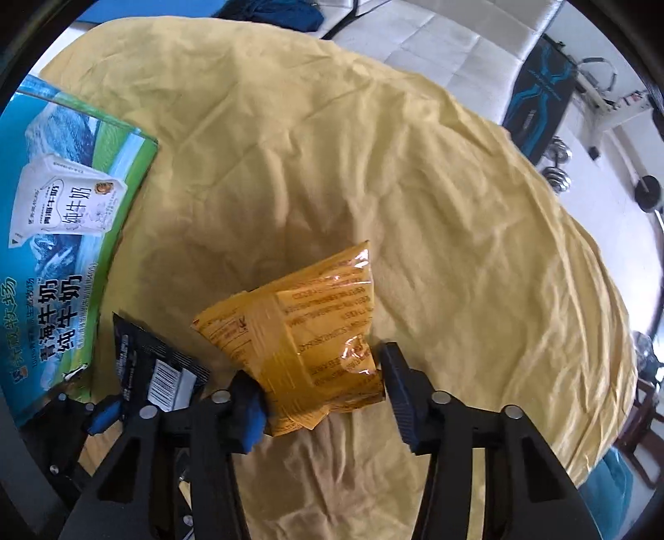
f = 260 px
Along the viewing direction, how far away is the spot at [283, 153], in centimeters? 10.3 cm
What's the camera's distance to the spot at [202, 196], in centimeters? 11.0 cm
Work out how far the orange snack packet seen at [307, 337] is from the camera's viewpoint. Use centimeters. 8.2 cm
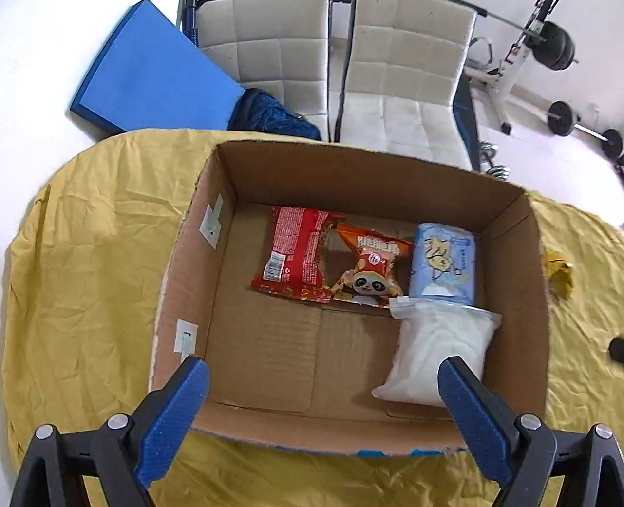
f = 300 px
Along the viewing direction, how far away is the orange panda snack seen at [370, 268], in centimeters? 27.7 cm
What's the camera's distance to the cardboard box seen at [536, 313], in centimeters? 21.8 cm
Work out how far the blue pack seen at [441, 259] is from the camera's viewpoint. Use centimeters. 29.5 cm
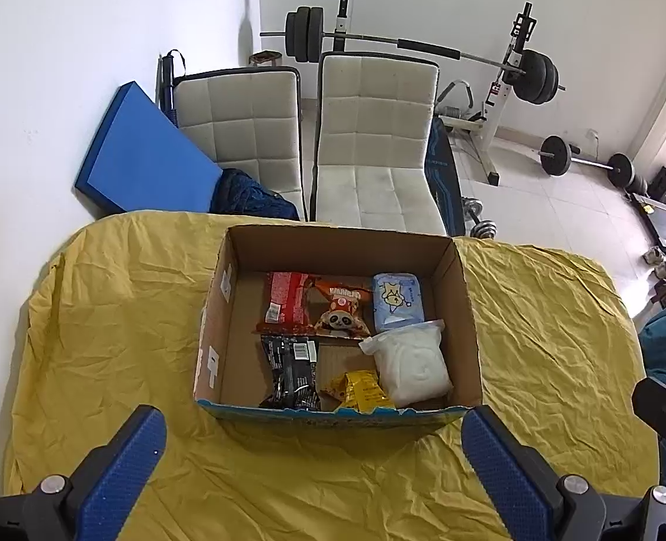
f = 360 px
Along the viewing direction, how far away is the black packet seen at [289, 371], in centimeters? 45.4 cm
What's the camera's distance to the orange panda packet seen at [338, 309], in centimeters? 48.9 cm
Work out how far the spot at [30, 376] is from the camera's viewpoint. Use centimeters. 39.3 cm
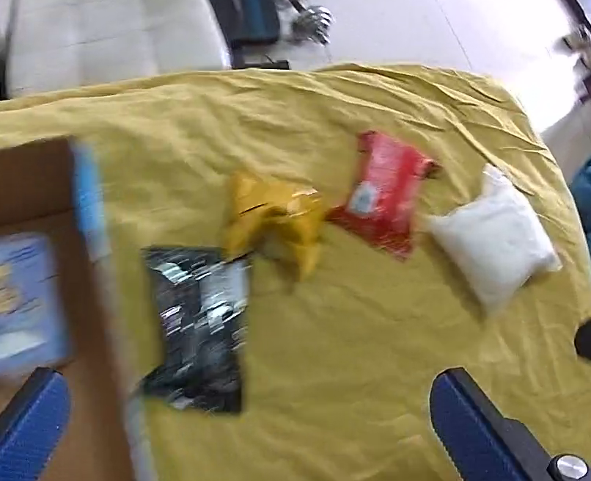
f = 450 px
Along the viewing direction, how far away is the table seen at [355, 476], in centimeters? 32.3 cm
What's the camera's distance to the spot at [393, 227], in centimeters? 37.3 cm
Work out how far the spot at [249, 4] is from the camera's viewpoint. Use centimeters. 119.5 cm
